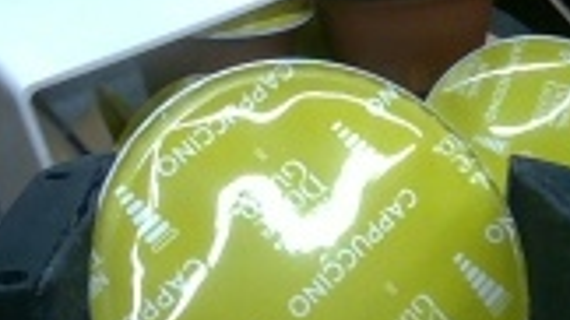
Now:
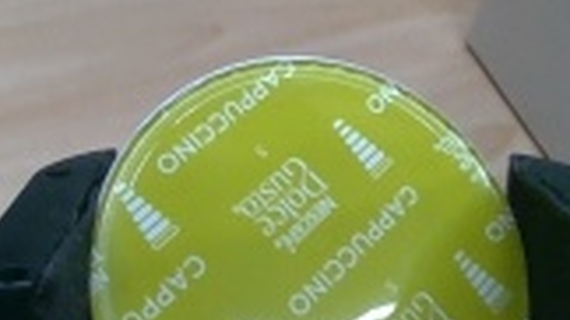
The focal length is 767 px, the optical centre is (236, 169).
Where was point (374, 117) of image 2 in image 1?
moved
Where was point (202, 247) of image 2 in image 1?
moved
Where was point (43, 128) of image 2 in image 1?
out of view
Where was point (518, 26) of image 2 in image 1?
out of view
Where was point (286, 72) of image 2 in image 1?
moved
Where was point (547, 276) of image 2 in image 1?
on the gripper
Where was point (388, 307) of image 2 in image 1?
moved
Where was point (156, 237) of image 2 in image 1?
moved
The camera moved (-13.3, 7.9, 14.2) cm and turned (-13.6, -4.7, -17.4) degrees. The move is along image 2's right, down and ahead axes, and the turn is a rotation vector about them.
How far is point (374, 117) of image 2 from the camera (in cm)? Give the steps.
Same point in image 1: it moved, so can't triangulate
Depth by eye ≈ 8.1 cm
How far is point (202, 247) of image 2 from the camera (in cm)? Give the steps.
Same point in image 1: it moved, so can't triangulate
Depth by eye ≈ 7.4 cm
